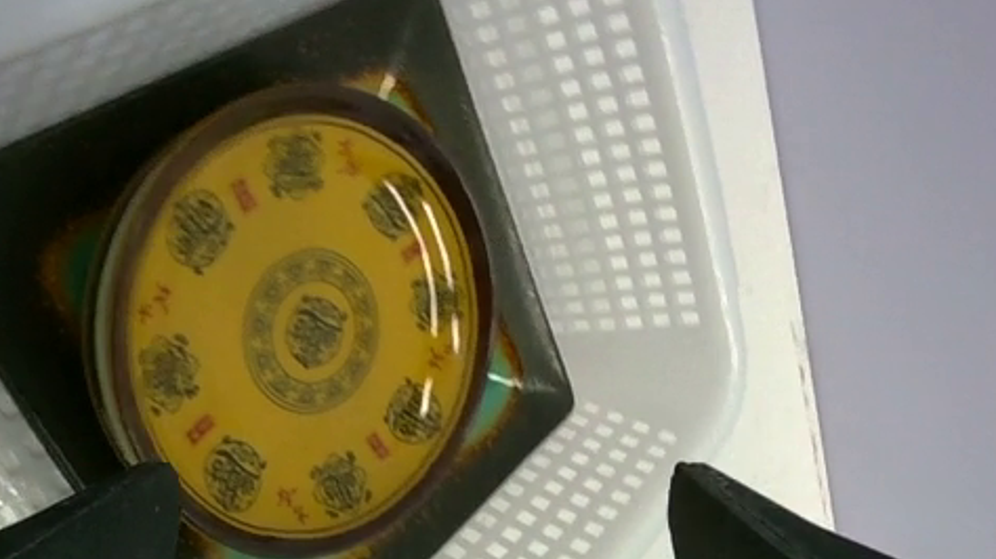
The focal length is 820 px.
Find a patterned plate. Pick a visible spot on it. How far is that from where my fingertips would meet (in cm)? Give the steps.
Where the fingertips would meet: at (421, 480), depth ≈ 14.9 cm
Patterned plate: at (291, 320), depth ≈ 26.0 cm
Ahead = object depth − fingertip depth = 26.0 − 14.9 = 11.1 cm
Right of the fingertips ≈ -4.5 cm
Down from the fingertips ≈ -3.8 cm
Distance = √(ahead² + right² + down²) = √(11.1² + (-4.5)² + (-3.8)²) = 12.6 cm
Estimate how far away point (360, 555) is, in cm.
31.5
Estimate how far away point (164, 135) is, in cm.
24.5
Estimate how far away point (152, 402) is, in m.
0.230
